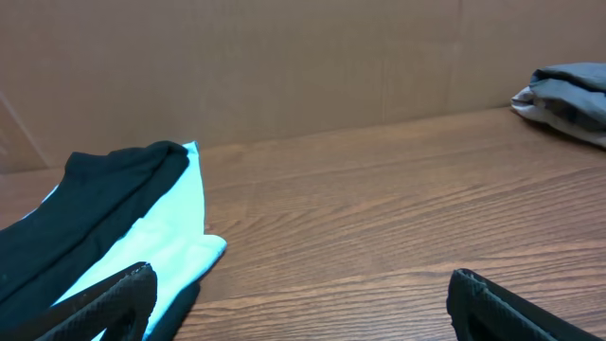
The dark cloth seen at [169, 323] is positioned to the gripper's left.
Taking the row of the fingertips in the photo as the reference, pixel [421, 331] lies below it.
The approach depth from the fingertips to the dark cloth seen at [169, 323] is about 4.4 inches.
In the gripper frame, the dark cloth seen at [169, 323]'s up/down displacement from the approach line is 6.5 inches down.
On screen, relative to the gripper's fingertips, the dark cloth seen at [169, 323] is lower.
